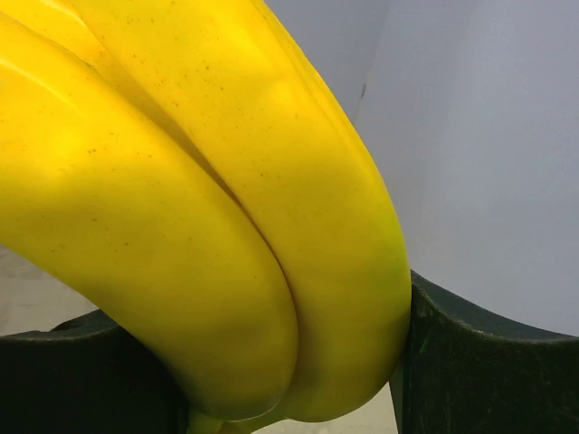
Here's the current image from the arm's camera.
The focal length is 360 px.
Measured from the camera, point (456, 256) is 58 centimeters away.
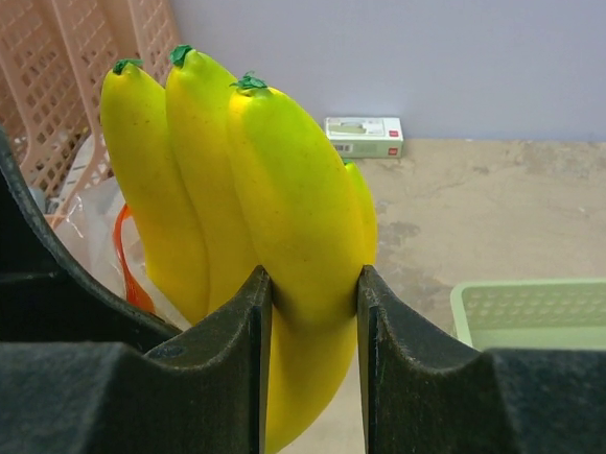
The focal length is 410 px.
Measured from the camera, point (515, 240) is 49 centimeters away.
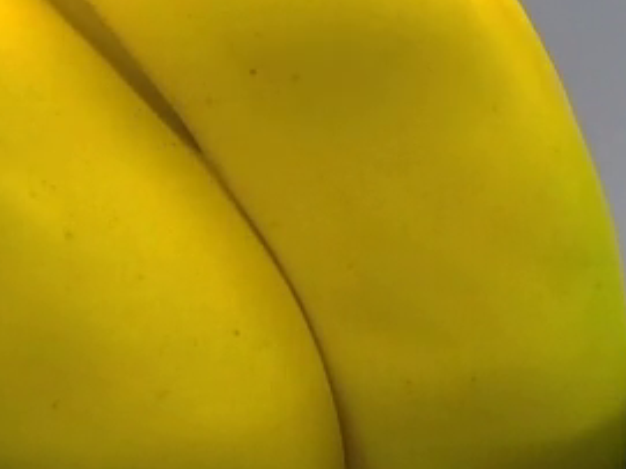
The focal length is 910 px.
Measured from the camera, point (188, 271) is 7 centimeters away.
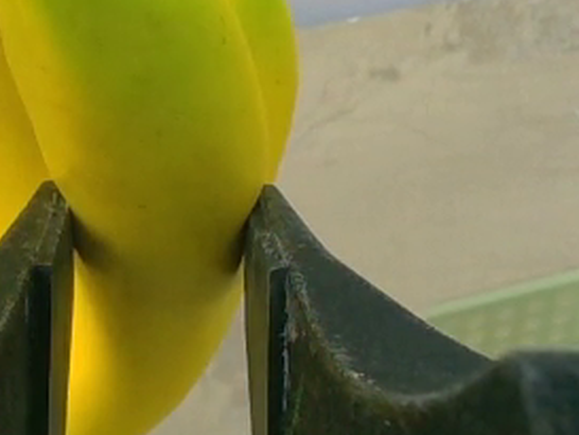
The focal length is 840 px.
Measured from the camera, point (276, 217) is 13 centimeters away.
